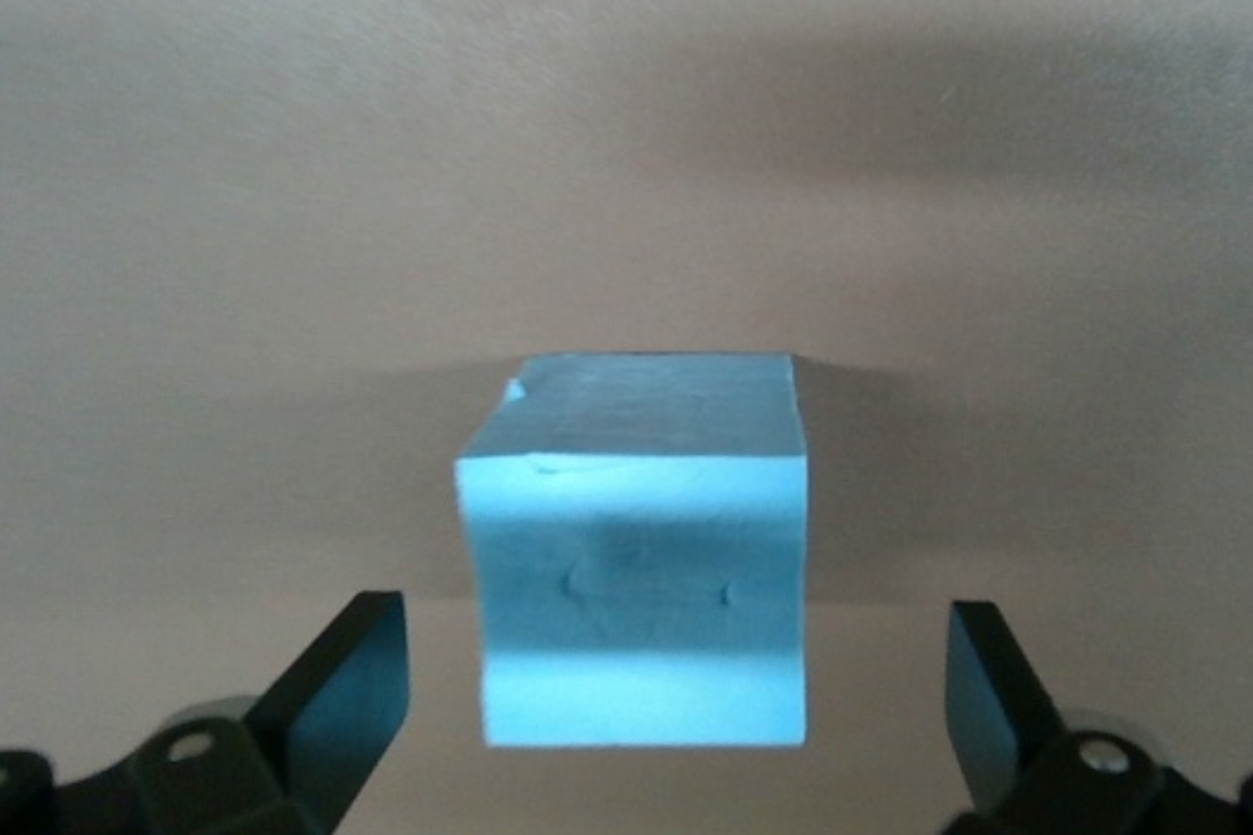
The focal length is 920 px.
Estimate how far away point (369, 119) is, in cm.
19.8
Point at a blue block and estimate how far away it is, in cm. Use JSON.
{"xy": [630, 487], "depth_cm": 15.7}
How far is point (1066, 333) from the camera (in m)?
0.209
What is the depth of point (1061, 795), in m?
0.098
